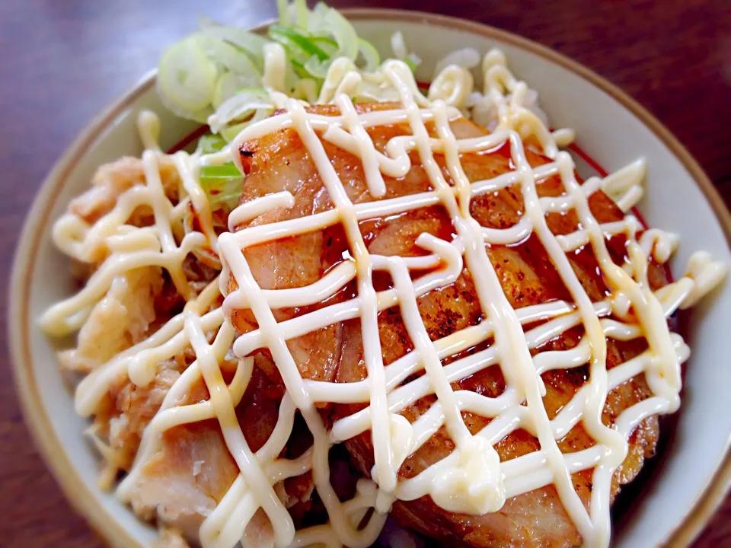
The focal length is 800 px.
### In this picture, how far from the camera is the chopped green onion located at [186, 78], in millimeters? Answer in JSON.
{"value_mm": 166}

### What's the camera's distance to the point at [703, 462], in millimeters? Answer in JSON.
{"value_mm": 136}

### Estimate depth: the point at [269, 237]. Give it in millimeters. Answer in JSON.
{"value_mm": 126}

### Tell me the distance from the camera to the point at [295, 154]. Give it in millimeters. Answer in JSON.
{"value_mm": 135}

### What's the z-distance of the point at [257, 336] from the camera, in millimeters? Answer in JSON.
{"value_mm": 120}

